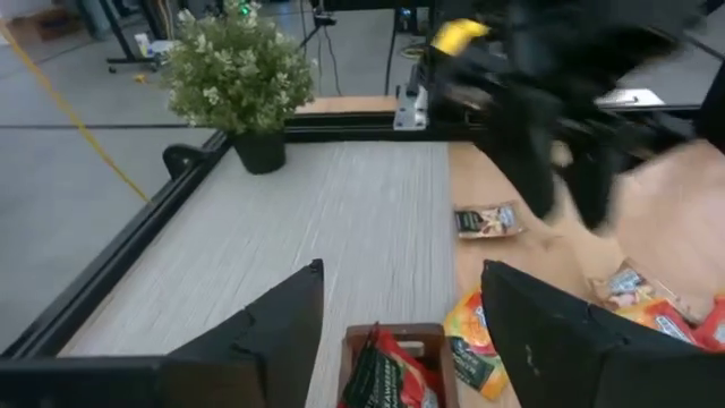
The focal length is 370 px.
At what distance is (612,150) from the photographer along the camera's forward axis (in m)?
0.234

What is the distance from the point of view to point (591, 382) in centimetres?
6.1

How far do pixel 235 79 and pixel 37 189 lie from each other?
2660mm

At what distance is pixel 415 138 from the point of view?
1.897ft

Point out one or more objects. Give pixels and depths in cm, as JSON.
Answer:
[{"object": "red sachet", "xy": [385, 368], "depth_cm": 22.7}]

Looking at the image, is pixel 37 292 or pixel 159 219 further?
pixel 37 292

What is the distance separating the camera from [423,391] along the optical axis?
0.800 feet

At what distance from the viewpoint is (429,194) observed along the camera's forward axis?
1.561 feet

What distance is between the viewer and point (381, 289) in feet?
1.197

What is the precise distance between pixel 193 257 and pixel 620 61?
43.6cm

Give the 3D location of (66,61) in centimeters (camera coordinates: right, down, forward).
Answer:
(-369.2, -180.0, 447.9)

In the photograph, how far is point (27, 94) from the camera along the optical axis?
12.014 ft

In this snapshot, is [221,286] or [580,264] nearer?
[580,264]

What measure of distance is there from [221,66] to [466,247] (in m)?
0.339

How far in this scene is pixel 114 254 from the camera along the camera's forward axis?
1.366 feet

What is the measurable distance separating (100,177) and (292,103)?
247.2 cm

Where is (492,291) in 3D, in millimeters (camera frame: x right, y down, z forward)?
(34, 22, 97)

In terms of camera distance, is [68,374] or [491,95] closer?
[68,374]
